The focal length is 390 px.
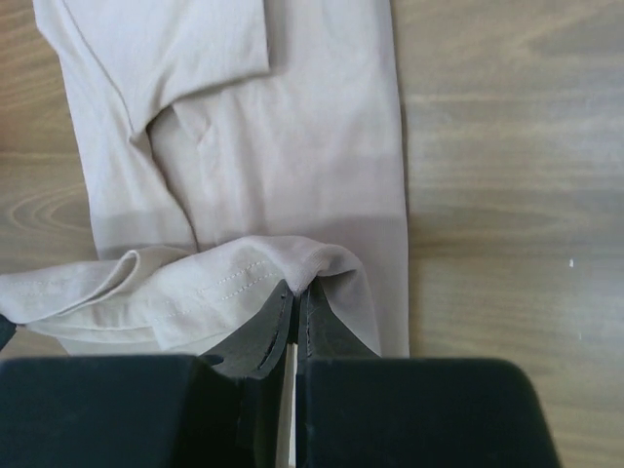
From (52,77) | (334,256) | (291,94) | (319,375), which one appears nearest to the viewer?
(319,375)

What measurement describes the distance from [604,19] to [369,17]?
93mm

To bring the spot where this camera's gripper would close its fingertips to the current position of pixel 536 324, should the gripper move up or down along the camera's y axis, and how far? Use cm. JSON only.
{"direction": "down", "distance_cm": 2.1}

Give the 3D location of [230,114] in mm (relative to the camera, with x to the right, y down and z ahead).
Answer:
(-48, -70, 220)

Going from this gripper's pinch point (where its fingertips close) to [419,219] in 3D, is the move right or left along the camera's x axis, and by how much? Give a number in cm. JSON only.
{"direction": "right", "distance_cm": 5.7}

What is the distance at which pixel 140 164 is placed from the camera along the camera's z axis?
0.243 metres

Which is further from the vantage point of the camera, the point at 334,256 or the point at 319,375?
the point at 334,256

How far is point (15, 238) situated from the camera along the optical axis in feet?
1.113

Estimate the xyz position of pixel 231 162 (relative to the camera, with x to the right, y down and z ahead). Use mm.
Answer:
(-48, -44, 226)

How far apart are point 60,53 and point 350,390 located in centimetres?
30.4

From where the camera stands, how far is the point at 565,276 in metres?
0.168

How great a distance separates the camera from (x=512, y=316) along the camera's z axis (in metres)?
0.180

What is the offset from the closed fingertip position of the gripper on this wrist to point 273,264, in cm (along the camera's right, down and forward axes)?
(-1.1, -0.8, 0.9)

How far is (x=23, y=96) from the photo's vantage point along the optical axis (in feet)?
0.966

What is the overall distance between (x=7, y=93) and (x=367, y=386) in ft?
1.269

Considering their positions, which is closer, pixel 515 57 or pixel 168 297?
pixel 515 57

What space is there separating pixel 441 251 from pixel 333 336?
0.117 meters

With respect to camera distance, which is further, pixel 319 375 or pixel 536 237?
pixel 536 237

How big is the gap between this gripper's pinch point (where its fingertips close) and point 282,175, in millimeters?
85

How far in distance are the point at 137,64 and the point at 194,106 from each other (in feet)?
0.143

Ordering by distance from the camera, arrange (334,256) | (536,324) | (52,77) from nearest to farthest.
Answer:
(334,256) < (536,324) < (52,77)

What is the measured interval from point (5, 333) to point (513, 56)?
0.290 m

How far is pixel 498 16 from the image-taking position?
158 millimetres

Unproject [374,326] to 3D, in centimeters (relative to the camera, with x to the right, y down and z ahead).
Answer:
(2.9, 4.2, 18.2)

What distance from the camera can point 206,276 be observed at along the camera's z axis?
0.185 metres

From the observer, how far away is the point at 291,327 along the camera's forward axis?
0.096 meters

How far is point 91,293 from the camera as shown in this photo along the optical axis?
0.213m
